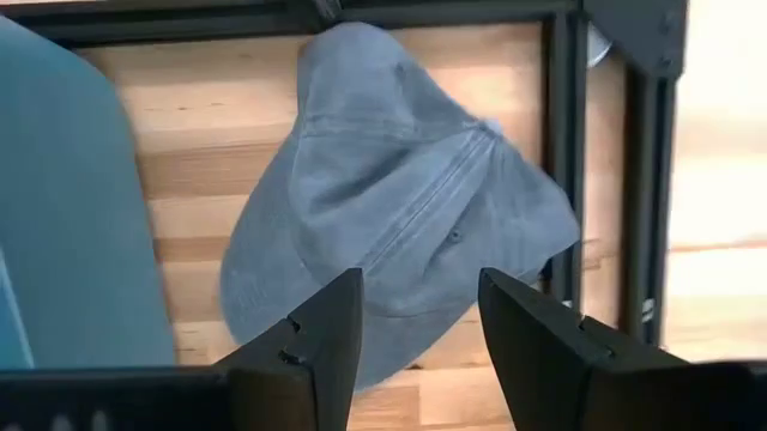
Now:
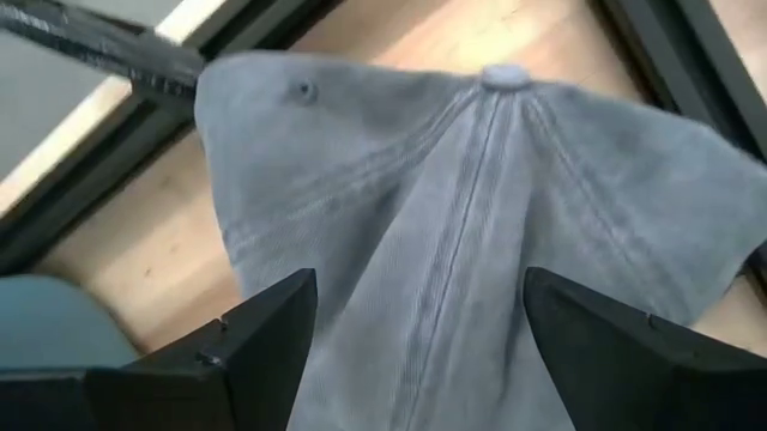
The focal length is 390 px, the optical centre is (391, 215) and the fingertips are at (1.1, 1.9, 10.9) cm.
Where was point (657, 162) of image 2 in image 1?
[540, 201]
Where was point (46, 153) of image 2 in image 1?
out of view
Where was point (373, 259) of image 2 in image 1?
[386, 177]
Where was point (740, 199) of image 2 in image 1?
[563, 227]
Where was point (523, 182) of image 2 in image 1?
[477, 180]
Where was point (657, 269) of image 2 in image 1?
[521, 241]
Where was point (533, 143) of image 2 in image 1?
[489, 166]
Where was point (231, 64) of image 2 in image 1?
[376, 33]
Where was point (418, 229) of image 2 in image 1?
[422, 173]
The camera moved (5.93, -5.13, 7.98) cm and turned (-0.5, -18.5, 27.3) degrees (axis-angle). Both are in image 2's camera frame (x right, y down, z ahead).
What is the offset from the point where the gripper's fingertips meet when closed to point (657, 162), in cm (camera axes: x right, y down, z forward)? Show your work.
In image 1: (540, 201)
Lens distortion: small
With the camera's turn undone = (540, 201) rotated by (0.5, 18.5, -27.3) degrees = (675, 81)
Shift in y = 81 − 162 = -81 px
Pixels from centre = 81 − 215 = -134 px
Depth = (focal length × move down − pixels from centre × move ahead) / shift = (390 × (-5.13) − (-134) × 7.98) / (-81) = (-2000.7 − (-1069.32)) / (-81) = -931.38 / (-81) = 11.5 cm
Right of the camera = (x − centre x) × depth / focal length = (657 − 391) × 11.5 / 390 = 7.8 cm
Down from the camera = (y − centre y) × depth / focal length = (162 − 215) × 11.5 / 390 = -1.6 cm
Offset = (right, down, depth) − fingertips = (7.8, -1.6, 11.5) − (1.1, 1.9, 10.9) = (6.7, -3.5, 0.6) cm
Would closing now pinch that exact spot? no
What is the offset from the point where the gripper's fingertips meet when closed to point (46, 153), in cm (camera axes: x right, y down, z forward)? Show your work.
In image 1: out of view, so can't triangulate
Depth by eye ≈ 18.7 cm
Right of the camera ≈ -16.8 cm
Down from the camera ≈ -3.0 cm
Offset = (right, down, depth) − fingertips = (-16.8, -3.0, 18.7) − (1.1, 1.9, 10.9) = (-17.9, -4.9, 7.8) cm
Would closing now pinch that exact spot? no
